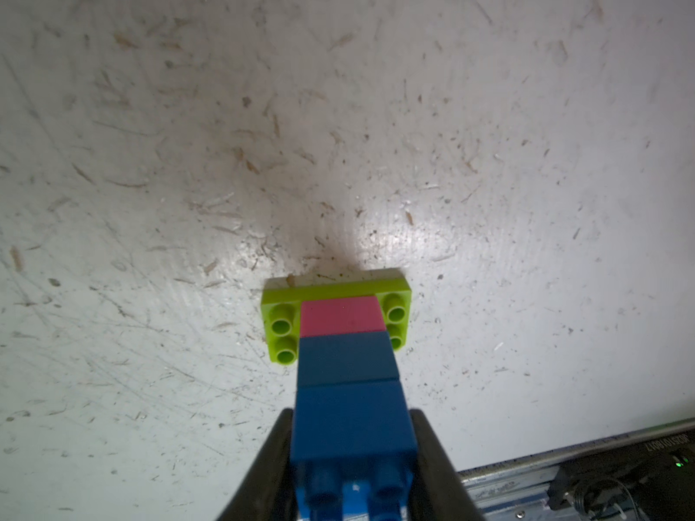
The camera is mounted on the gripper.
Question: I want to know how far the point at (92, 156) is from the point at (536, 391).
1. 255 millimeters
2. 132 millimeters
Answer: 1

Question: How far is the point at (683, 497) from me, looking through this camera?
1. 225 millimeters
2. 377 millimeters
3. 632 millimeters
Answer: 1

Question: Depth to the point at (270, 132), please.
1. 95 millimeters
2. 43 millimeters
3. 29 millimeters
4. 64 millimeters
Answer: 1

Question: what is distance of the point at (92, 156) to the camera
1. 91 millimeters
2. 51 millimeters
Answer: 1

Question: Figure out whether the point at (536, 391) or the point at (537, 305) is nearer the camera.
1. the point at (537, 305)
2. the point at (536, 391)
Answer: 1

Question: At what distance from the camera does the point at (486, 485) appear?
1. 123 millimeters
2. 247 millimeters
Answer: 2

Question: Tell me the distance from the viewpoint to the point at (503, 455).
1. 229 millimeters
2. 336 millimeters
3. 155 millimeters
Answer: 1

